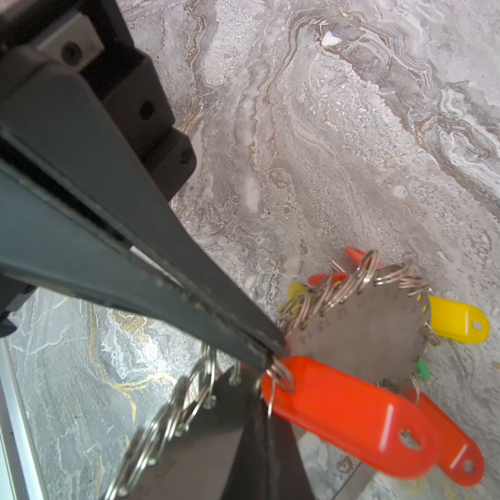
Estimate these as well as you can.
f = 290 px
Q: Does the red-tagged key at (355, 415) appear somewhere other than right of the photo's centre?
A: no
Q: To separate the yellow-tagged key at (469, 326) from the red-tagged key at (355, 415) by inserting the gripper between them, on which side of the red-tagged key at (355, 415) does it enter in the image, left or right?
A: right
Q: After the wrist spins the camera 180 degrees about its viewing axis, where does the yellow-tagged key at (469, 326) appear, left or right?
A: left
